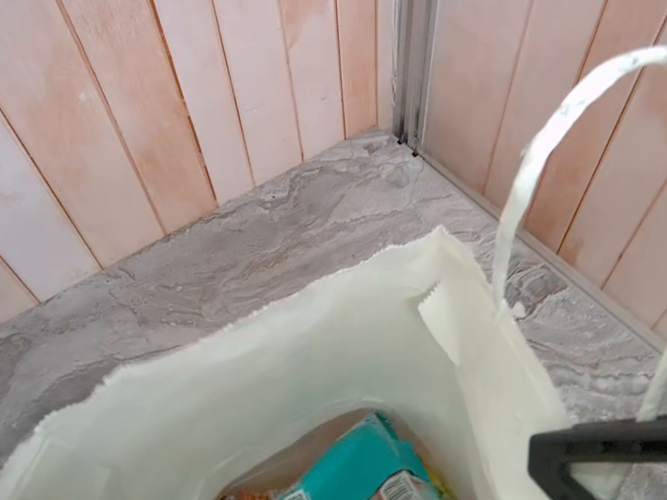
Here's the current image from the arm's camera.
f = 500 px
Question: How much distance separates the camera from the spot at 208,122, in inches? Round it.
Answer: About 21 in.

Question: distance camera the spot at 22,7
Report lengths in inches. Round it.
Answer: It's about 16 in away.

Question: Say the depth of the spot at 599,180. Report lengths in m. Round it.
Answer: Roughly 0.50 m.

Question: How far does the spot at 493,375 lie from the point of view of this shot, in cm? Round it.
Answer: About 19 cm from the camera.

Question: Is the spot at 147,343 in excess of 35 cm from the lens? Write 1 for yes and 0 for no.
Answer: 1

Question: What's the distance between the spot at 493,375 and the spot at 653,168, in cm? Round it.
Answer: Around 37 cm, point to point.

